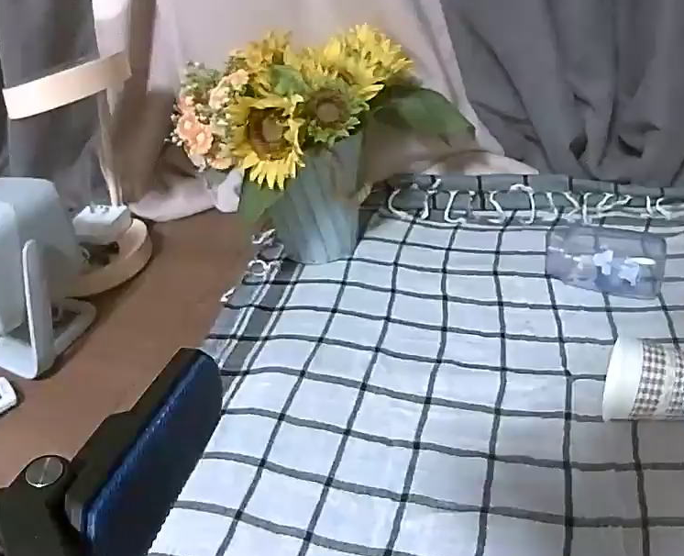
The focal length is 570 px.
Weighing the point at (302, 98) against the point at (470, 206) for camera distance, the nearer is the point at (302, 98).
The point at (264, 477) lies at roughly 43.0 centimeters from the camera.
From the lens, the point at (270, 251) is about 73.2 centimeters away.
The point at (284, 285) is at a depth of 66.6 centimeters.
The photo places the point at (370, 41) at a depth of 58.2 centimeters.
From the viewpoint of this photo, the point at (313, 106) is 53.3 centimeters away.
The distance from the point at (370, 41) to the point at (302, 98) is 13.9 centimeters.
